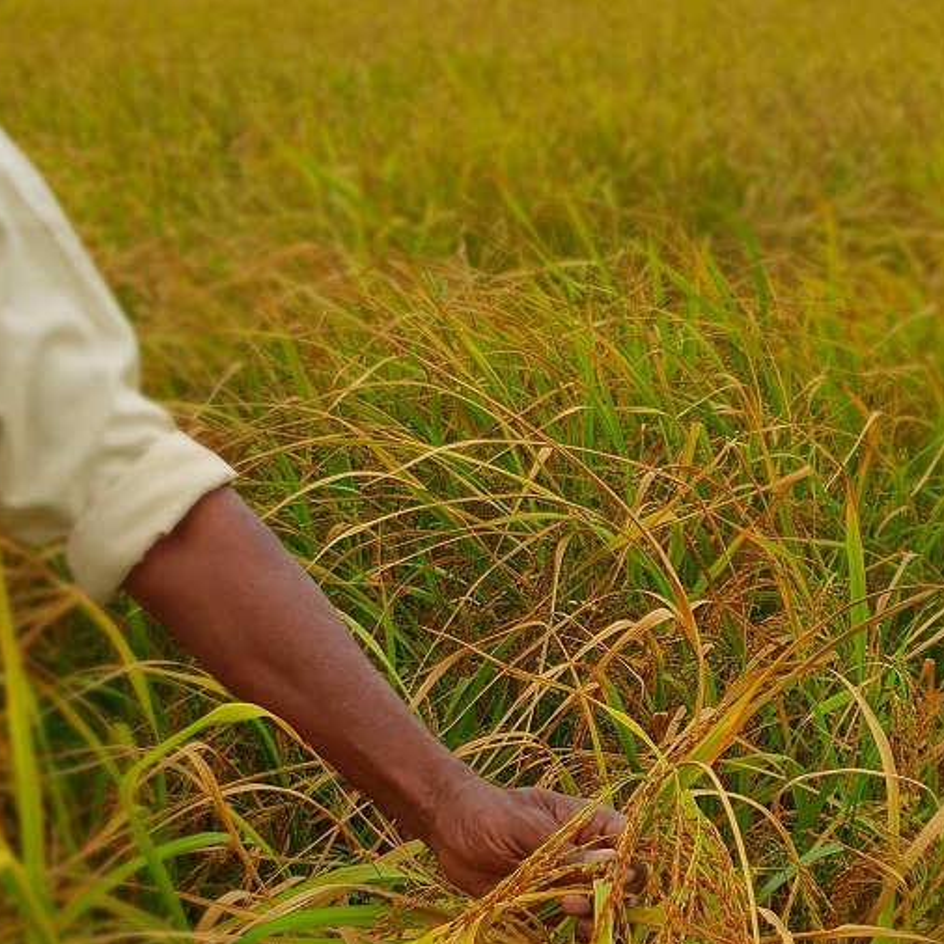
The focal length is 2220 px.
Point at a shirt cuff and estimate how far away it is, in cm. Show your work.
Position in the image: (140, 512)
Endpoints: (75, 581), (202, 448)
Size in the image = sqrt((202 - 75)^2 + (581 - 448)^2) = 184 px
Physical size: about 10.3 cm
Distance = focal length * physical size / size in the image = 2220 * 10.3 / 184 = 124.3 cm
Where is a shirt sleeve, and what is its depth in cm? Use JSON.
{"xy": [53, 377], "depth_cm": 147.3}
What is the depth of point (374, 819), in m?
0.950
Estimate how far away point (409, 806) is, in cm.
93.5
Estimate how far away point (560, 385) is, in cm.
100.3
